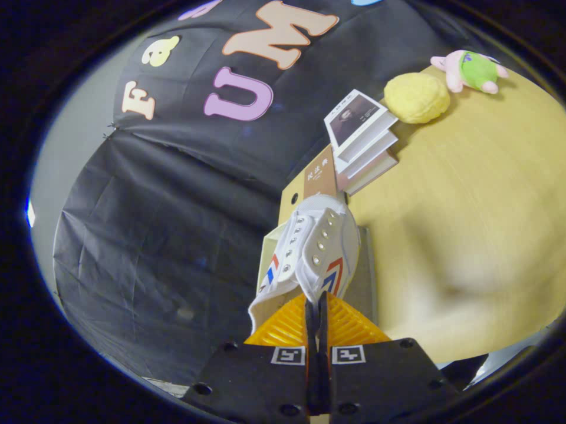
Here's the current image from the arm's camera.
> Tell me how far into the scene the spot at pixel (391, 261) sits, measured from the camera. [millimetres] Just the number.
311
> So how much further back is the spot at pixel (180, 330) than the spot at pixel (382, 257), then in millimetres? Just the number.
273
> is the spot at pixel (390, 118) more distant from the lens than the spot at pixel (247, 145)
Write 1 for yes and 0 for no.
0
> What depth would a depth sensor at the camera report for the knobbly yellow ball at pixel (416, 97) in millimetres? Just the number.
251
